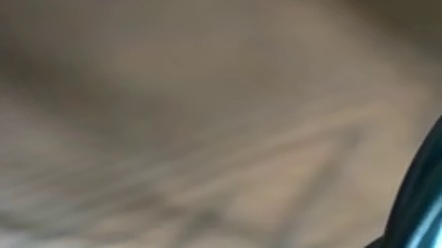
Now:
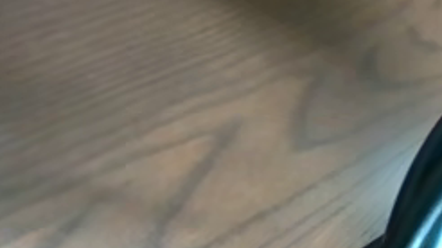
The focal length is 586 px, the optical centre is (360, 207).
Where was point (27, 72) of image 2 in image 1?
[165, 72]
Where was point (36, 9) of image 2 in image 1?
[177, 12]
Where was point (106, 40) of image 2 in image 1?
[238, 43]
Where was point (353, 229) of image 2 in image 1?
out of view
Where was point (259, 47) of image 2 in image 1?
[383, 55]
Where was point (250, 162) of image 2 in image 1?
[367, 171]
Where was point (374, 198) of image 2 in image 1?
out of view
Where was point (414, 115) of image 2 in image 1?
out of view
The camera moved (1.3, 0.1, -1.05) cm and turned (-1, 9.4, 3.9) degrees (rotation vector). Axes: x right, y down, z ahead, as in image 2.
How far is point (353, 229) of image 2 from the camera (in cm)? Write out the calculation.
Same point in image 1: out of view, so can't triangulate
Depth ≈ 45.9 cm
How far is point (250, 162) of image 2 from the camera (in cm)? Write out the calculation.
Same point in image 1: (367, 171)
Lens distortion: small
With the camera's turn undone = (367, 171) rotated by (1, -9.4, -3.9) degrees = (267, 163)
Shift in x = 267 − 250 = 17 px
Pixels from centre = 267 − 360 = -93 px
Depth = (focal length × move right − pixels from centre × move ahead) / shift = (586 × 1.3 − (-93) × (-1.05)) / 17 = (761.8 − 97.65) / 17 = 664.15 / 17 = 39.1 cm
